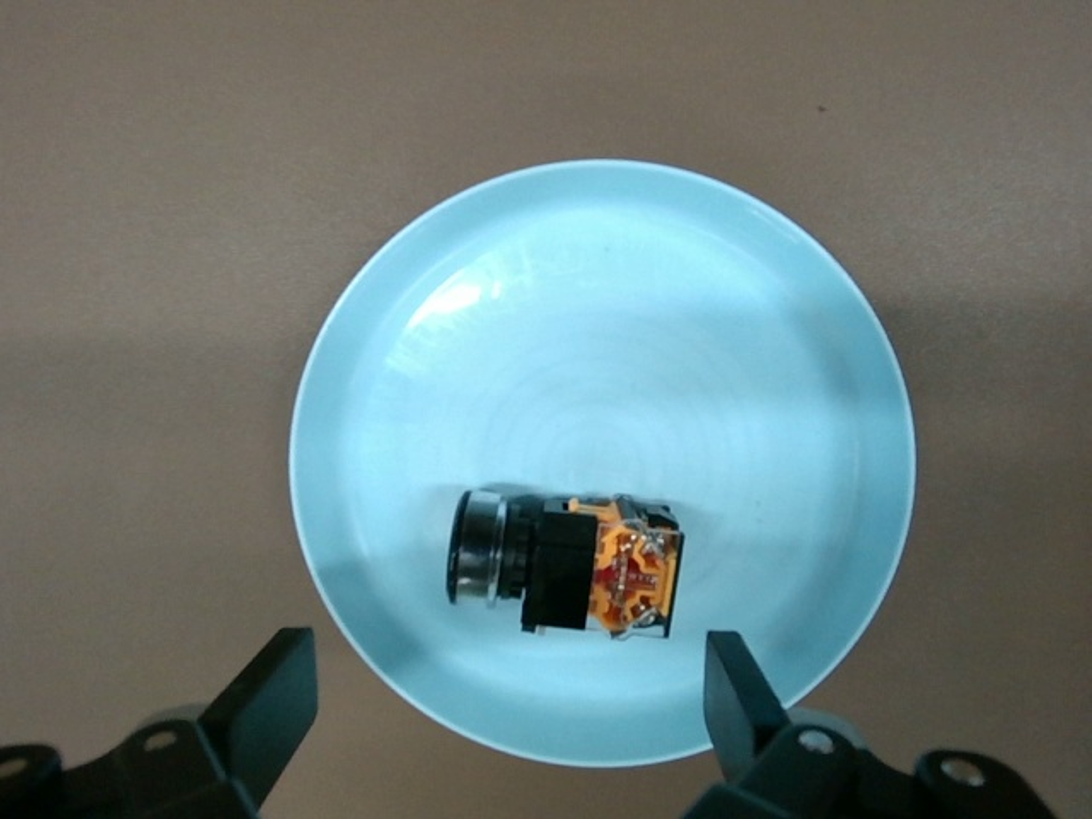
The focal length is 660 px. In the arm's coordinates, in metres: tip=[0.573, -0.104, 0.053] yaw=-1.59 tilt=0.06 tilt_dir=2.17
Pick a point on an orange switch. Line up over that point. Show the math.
Orange switch: at (572, 567)
Going straight down, the gripper lands at: (520, 621)
Error right in the image ≈ 0.015 m
Error up in the image ≈ 0.015 m
Image right, in the arm's axes = (cos(yaw), sin(yaw)) = (cos(-1.59), sin(-1.59)) = (-0.019, -1.000)
Image up, in the arm's axes = (-sin(yaw), cos(yaw)) = (1.000, -0.019)
Move = error right × image right + error up × image up = 0.015 × (-0.019, -1.000) + 0.015 × (1.000, -0.019) = (0.015, -0.015) m
Target = tip + move = (0.573, -0.104) + (0.015, -0.015) = (0.588, -0.119) m
Distance to move = √(0.015² + (-0.015)²) = 0.021 m
Lined up to begin with (within 0.02 m)? 0.021 ≥ 0.02, so no
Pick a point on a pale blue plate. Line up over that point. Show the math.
Pale blue plate: at (598, 222)
Going straight down, the gripper lands at: (520, 621)
Error right in the image ≈ 0.023 m
Error up in the image ≈ 0.114 m
Image right, in the arm's axes = (cos(yaw), sin(yaw)) = (cos(-1.59), sin(-1.59)) = (-0.019, -1.000)
Image up, in the arm's axes = (-sin(yaw), cos(yaw)) = (1.000, -0.019)
Move = error right × image right + error up × image up = 0.023 × (-0.019, -1.000) + 0.114 × (1.000, -0.019) = (0.114, -0.025) m
Target = tip + move = (0.573, -0.104) + (0.114, -0.025) = (0.687, -0.129) m
Distance to move = √(0.114² + (-0.025)²) = 0.117 m
Lined up to begin with (within 0.02 m)? 0.117 ≥ 0.02, so no
